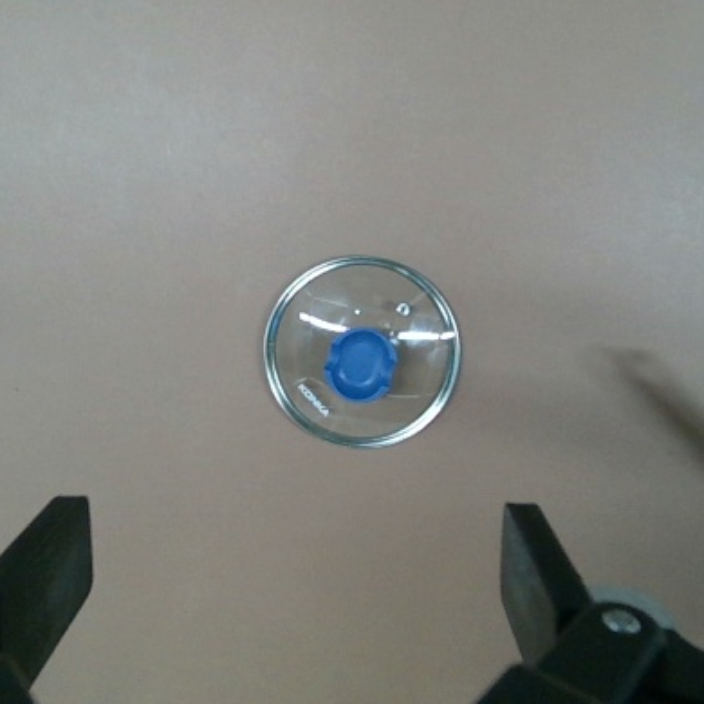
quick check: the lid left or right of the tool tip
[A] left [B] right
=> [B]
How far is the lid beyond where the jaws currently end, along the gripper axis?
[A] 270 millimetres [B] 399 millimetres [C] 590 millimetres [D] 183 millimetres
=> [B]
